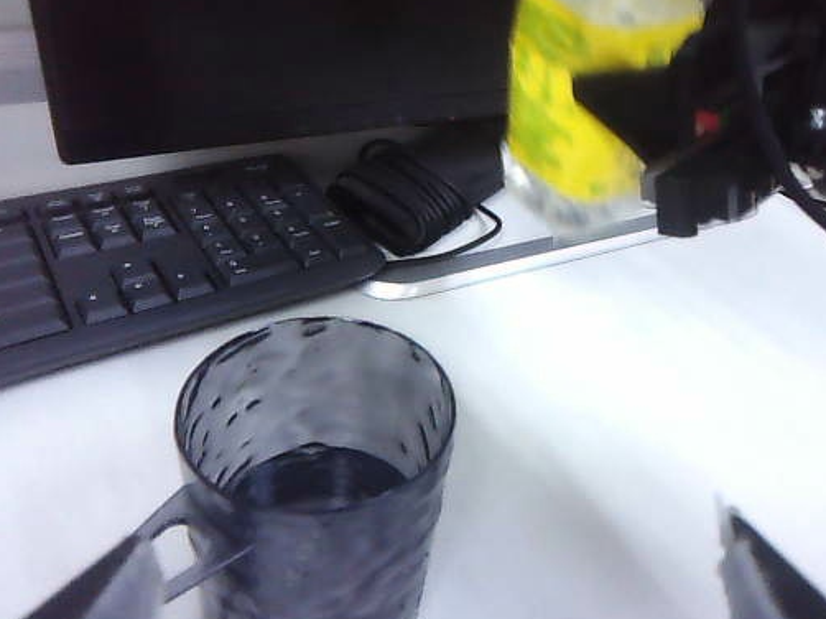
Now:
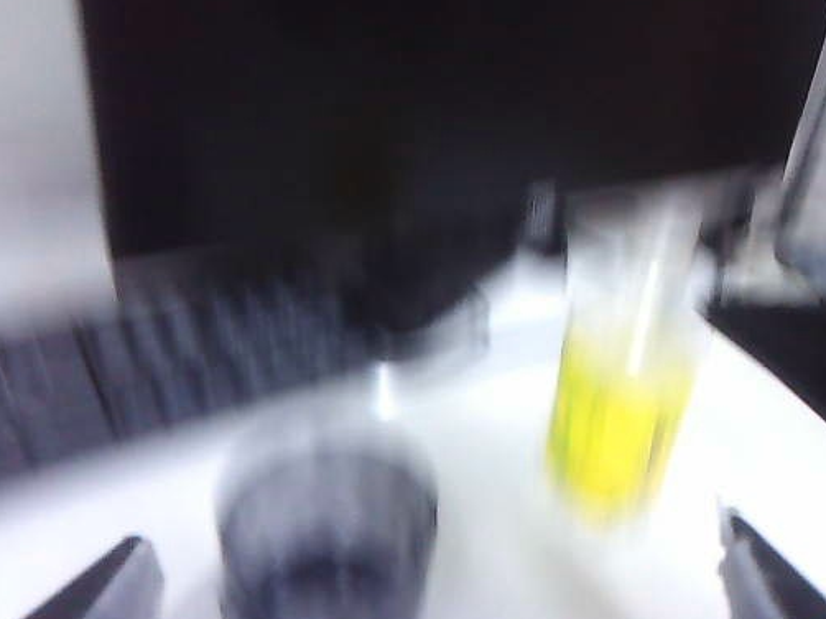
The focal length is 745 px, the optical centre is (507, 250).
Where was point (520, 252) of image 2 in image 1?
hidden
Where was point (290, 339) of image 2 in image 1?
[275, 236]
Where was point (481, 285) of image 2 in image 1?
[491, 188]
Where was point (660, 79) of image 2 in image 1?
out of view
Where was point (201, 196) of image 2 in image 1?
[164, 61]
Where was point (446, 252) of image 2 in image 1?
[450, 149]
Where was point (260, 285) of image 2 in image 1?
[241, 179]
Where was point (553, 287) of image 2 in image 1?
hidden
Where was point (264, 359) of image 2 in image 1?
[245, 257]
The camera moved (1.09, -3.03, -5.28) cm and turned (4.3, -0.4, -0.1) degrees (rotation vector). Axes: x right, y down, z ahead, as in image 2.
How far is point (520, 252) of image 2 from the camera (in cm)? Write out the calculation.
Same point in image 1: hidden, so can't triangulate
Depth by eye ≈ 62.2 cm
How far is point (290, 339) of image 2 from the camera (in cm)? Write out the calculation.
Same point in image 1: (275, 236)
Lens distortion: small
Corrected for the turn = (275, 236) rotated by (-4.3, 0.4, 0.1) degrees = (280, 292)
Disparity in y = 292 − 339 = -47 px
Pixels from centre = 292 − 250 = 42 px
Depth = (focal length × move down − pixels from centre × move ahead) / disparity = (745 × (-3.03) − 42 × (-5.28)) / (-47) = (-2257.35 − (-221.76)) / (-47) = -2035.59 / (-47) = 43.3 cm
